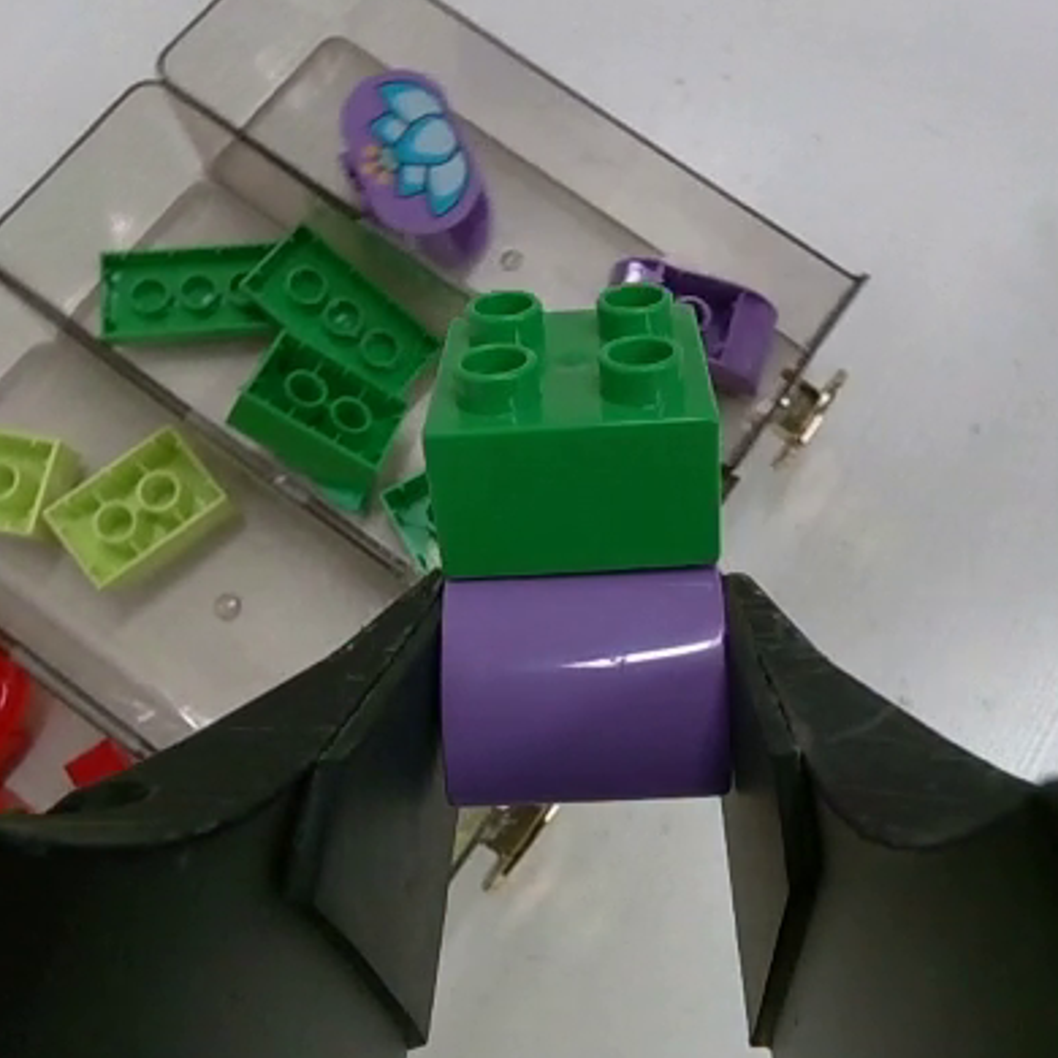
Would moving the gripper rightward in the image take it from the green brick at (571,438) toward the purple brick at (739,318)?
Yes.
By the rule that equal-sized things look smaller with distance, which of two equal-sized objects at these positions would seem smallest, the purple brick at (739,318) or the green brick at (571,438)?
The purple brick.
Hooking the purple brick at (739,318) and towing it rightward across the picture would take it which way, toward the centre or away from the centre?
Away from the centre.
